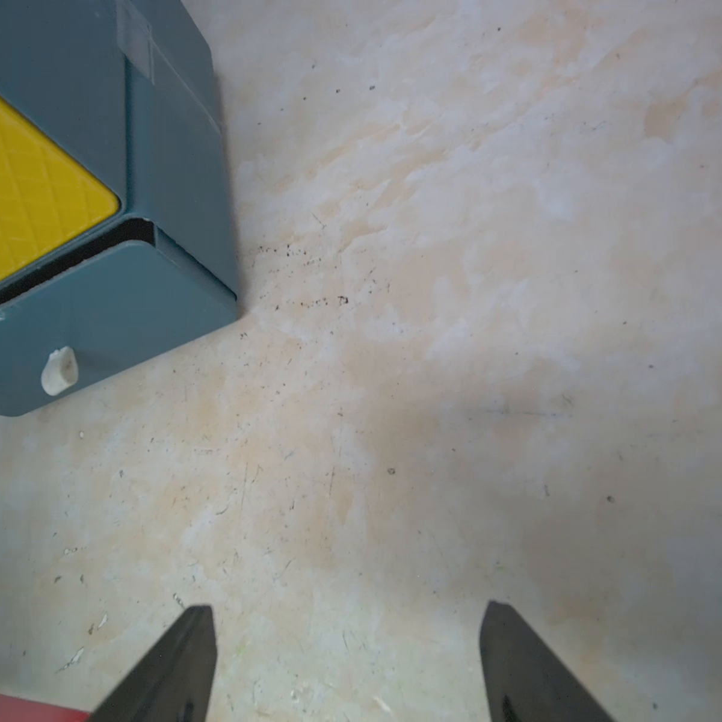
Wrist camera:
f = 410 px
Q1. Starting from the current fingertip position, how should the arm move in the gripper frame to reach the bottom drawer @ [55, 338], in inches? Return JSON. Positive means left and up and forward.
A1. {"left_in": 6.0, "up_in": 0.5, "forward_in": 5.0}

